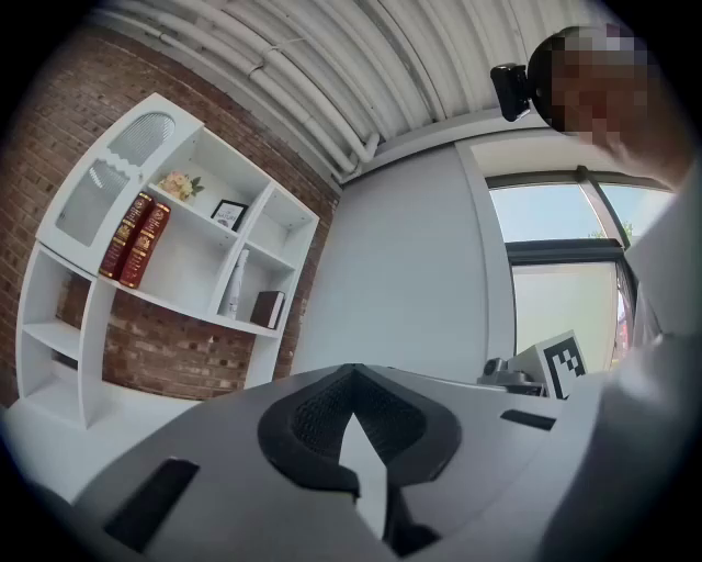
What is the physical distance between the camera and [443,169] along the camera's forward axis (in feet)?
3.007

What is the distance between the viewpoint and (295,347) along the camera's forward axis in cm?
105.0

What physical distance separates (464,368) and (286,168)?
156.7 cm

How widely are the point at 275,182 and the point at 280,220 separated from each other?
0.861 feet

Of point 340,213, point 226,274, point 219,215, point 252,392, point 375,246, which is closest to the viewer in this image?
point 252,392

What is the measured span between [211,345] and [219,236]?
1.767 feet

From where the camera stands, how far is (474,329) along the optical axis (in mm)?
541

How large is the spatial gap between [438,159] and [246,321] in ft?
5.329

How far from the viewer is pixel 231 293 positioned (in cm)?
54.3

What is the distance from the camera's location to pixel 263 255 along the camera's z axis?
2.156ft

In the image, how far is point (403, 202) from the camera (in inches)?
39.75

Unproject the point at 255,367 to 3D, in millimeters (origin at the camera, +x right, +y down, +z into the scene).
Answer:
(-479, 430, 703)

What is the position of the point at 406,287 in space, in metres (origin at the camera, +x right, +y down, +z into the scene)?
(0.268, 0.030, 0.784)

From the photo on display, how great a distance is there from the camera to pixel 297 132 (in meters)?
0.916

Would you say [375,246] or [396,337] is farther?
[375,246]

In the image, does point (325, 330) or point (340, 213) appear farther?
point (340, 213)

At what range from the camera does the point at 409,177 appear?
107.1 centimetres
